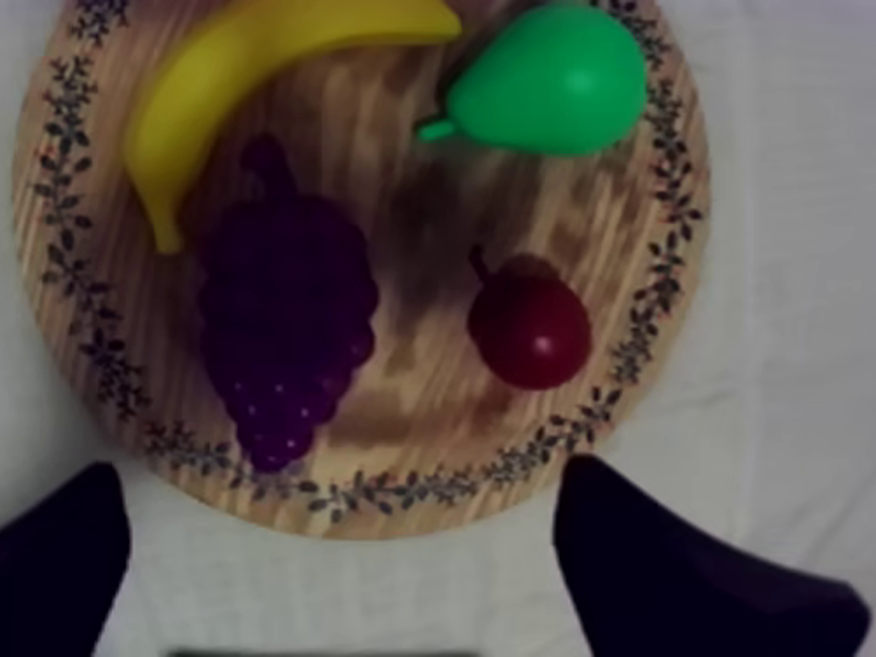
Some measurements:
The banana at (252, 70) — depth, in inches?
Maybe 8.8 inches.
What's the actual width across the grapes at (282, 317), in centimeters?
The grapes at (282, 317): about 6.2 centimeters.
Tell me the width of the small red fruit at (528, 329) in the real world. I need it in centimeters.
I'd estimate 5.0 centimeters.
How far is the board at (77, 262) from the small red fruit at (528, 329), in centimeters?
About 17.7 centimeters apart.
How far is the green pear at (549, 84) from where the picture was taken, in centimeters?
It's about 22.5 centimeters away.
